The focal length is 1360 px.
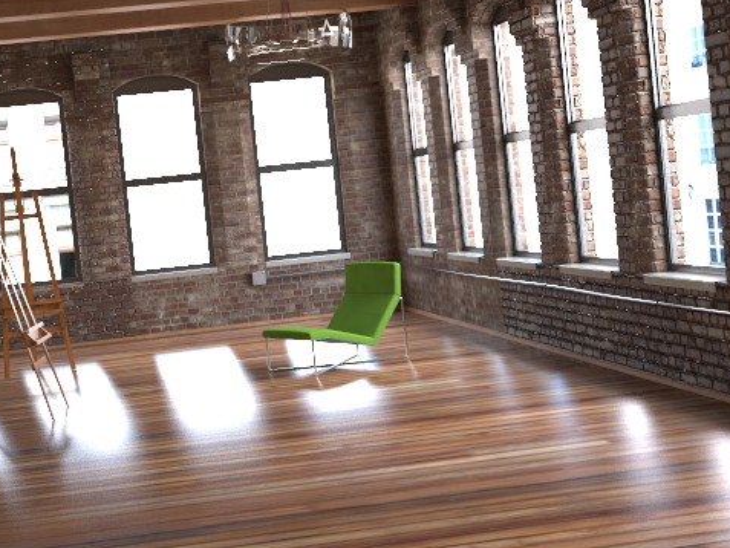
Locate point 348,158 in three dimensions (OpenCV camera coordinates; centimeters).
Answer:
(-19, -128, 1509)

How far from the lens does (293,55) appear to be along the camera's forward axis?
8988mm

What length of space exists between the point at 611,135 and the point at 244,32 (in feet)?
8.53

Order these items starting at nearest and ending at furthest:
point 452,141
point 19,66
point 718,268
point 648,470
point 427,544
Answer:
point 427,544 < point 648,470 < point 718,268 < point 452,141 < point 19,66

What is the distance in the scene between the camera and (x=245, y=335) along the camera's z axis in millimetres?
13947

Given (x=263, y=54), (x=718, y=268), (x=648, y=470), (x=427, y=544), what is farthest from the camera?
(x=263, y=54)

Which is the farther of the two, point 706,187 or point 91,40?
point 91,40

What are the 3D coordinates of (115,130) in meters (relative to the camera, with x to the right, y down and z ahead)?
(-2.71, -1.56, 14.54)

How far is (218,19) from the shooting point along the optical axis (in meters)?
12.8

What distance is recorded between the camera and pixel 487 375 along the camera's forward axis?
9.83 m

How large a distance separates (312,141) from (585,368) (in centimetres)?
615

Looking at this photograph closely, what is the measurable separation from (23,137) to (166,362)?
3.63 m

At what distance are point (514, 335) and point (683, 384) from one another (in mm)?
3109

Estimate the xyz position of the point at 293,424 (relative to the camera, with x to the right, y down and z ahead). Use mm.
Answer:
(-453, 942, 8506)

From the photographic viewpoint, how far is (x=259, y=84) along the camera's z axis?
15.0 metres

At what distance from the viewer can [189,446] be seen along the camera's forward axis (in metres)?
8.08

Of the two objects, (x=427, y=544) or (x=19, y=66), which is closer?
(x=427, y=544)

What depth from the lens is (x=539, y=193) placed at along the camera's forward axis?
421 inches

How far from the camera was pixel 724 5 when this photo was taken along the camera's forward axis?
7.57 metres

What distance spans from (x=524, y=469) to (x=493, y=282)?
5.37 meters

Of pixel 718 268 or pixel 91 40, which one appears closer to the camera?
pixel 718 268

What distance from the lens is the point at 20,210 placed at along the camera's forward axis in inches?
495

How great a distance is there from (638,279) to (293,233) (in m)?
6.60
